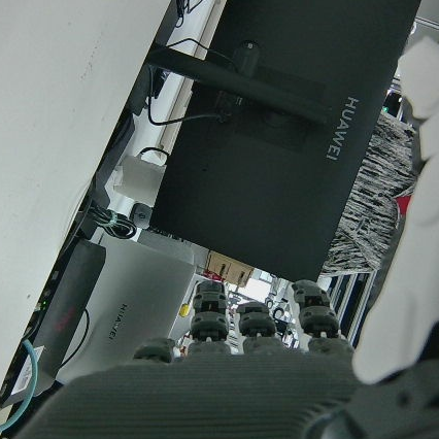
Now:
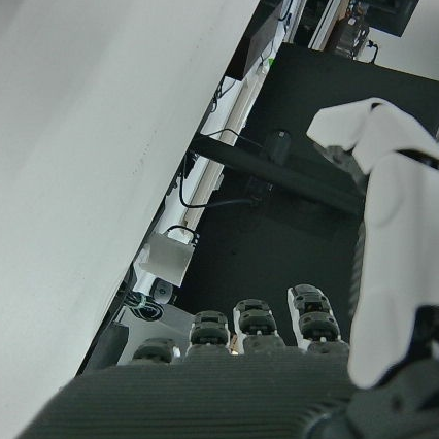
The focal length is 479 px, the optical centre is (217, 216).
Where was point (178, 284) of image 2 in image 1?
[152, 204]
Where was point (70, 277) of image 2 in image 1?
[22, 182]
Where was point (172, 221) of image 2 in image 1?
[145, 144]
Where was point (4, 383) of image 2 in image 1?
out of view
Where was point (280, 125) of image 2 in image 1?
[249, 36]
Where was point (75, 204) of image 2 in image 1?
[16, 102]
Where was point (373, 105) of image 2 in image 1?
moved
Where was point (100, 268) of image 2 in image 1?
[57, 176]
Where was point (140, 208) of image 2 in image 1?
[97, 117]
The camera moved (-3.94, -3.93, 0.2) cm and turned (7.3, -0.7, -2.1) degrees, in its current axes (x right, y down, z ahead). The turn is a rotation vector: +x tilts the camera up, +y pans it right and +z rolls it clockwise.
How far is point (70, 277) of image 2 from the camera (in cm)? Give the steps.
Same point in image 1: (22, 182)
Lens distortion: small
With the camera's turn undone = (22, 182) rotated by (-7.3, 0.7, 2.1) degrees = (29, 236)
Parallax in x = 29 - 70 = -41 px
Pixels from centre = 29 - 217 = -188 px
Depth = (focal length * move right - pixels from centre * move ahead) / parallax = (479 * (-3.94) - (-188) * 0.2) / (-41) = (-1887.26 - (-37.6)) / (-41) = -1849.66 / (-41) = 45.1 cm
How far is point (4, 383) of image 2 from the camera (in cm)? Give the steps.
Same point in image 1: out of view, so can't triangulate
Depth ~ 41.1 cm
